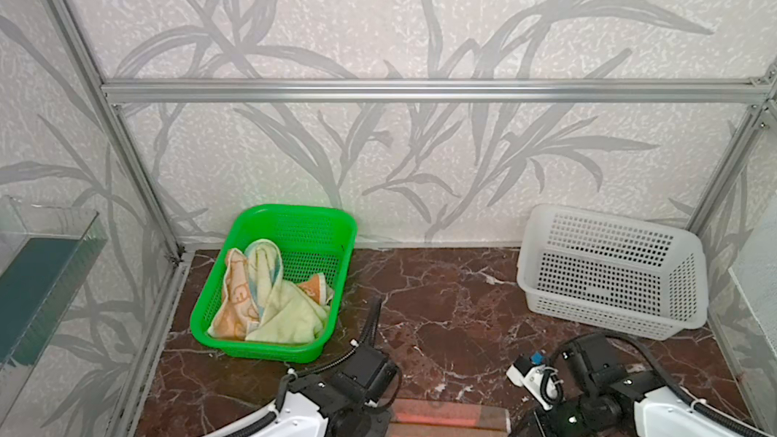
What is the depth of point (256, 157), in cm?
109.9
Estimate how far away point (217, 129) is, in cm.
104.8
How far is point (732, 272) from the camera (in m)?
0.934
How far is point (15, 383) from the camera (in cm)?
63.0
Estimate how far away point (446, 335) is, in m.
1.093
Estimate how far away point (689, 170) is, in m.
1.134
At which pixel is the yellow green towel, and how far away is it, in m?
(287, 313), 1.038 m
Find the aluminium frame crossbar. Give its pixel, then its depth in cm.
(401, 90), 96.7 cm
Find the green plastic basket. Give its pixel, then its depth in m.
(273, 289), 1.066 m
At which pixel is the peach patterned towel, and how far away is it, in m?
(237, 314), 1.034 m
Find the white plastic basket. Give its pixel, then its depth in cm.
(646, 279), 117.5 cm
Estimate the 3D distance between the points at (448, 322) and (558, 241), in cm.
33.3
